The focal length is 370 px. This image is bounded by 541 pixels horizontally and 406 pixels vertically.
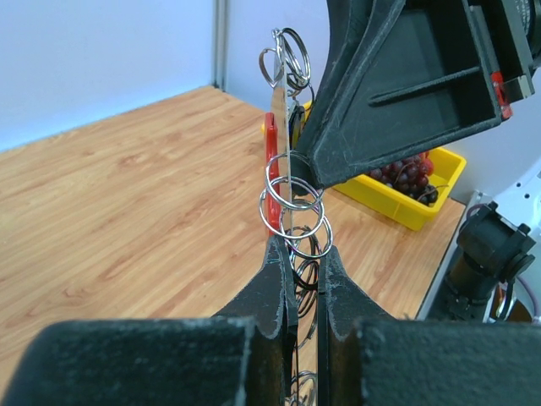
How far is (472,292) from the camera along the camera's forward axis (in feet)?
1.623

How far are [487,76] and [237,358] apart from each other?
146 millimetres

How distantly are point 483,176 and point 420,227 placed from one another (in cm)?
24.4

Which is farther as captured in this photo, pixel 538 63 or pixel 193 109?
pixel 193 109

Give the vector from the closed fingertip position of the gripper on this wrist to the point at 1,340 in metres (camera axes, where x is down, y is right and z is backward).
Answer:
(0.127, -0.299, -0.269)

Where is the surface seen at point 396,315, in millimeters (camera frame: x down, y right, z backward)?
(155, 175, -489)

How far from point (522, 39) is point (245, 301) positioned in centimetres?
14.9

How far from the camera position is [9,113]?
67.0cm

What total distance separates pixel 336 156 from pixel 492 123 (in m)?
0.067

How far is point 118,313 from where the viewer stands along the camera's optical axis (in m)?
0.454

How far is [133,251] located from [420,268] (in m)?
0.430

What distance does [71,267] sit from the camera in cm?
49.9

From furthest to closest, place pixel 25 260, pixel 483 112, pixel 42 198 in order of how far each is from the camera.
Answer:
pixel 42 198 → pixel 25 260 → pixel 483 112

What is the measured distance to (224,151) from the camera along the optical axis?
2.473 ft

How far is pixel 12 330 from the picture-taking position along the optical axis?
42.6 centimetres

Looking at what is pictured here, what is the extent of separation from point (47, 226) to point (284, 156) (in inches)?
20.83

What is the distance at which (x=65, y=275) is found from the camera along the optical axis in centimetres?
48.9

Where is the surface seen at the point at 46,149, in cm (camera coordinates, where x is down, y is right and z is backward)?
(-9.5, -39.2, -68.8)

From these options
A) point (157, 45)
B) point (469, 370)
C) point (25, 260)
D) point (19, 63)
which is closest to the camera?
point (469, 370)

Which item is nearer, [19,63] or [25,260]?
[25,260]

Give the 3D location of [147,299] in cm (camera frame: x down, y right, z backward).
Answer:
(12.1, -15.1, -47.1)

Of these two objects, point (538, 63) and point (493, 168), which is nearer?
point (538, 63)

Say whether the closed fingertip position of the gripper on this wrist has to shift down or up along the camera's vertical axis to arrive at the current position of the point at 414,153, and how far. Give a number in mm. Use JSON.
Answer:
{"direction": "up", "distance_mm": 38}

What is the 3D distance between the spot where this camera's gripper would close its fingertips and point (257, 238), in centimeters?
42.9

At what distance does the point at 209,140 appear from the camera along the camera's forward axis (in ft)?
2.549

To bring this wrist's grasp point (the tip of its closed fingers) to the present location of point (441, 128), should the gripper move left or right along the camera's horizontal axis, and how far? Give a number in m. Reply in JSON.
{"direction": "right", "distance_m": 0.054}

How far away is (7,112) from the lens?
66.7cm
